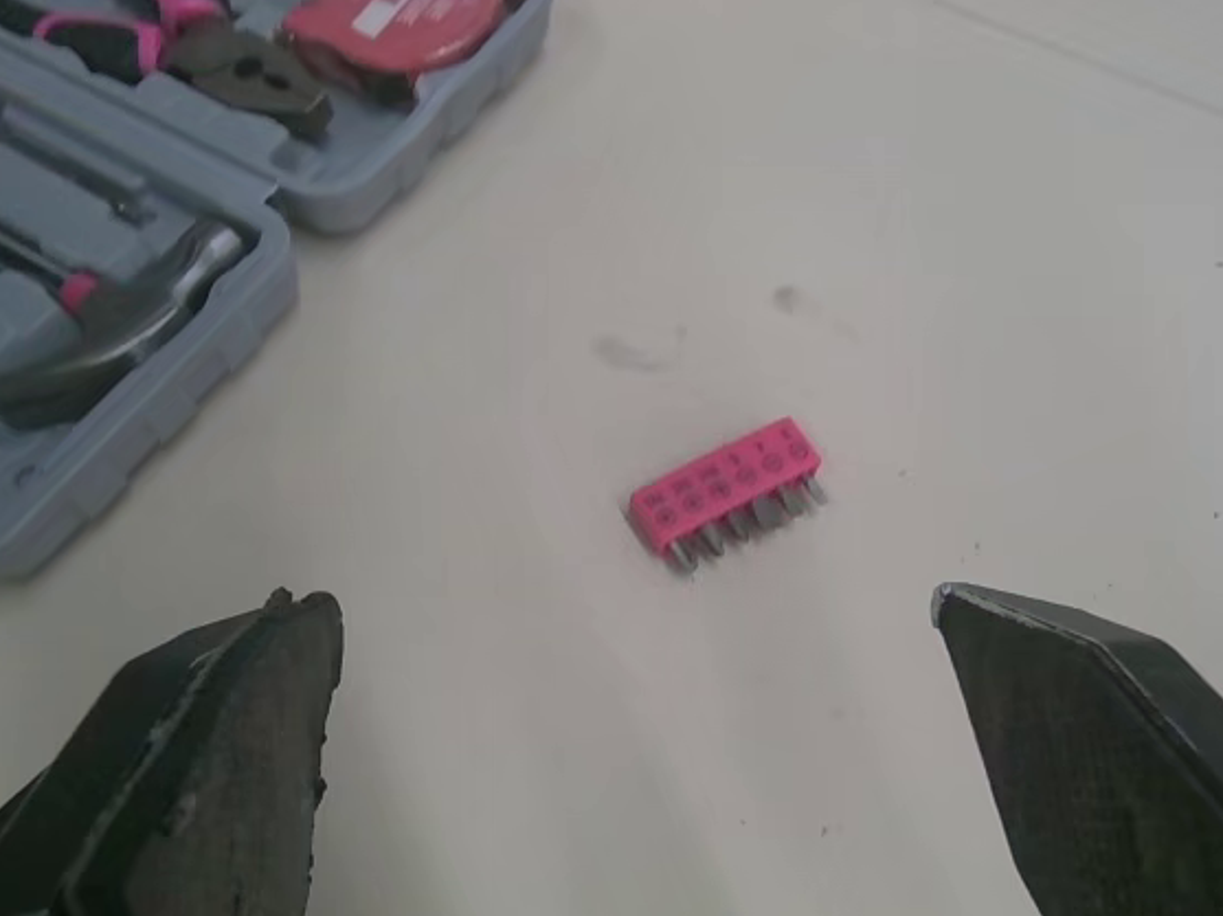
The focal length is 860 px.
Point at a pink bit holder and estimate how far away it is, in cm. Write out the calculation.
Pixel: (736, 493)
Edge pixels: (646, 539), (816, 452)
Apparent size = √((816 − 646)² + (539 − 452)²) = 191 px
Real size ≈ 4.6 cm
Depth = focal length × real size / apparent size = 860 × 4.6 / 191 = 20.7 cm
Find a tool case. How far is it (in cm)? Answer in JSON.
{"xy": [102, 168], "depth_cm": 24.5}
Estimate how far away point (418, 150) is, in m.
0.258
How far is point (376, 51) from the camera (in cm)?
26.4
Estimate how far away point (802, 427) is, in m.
0.227
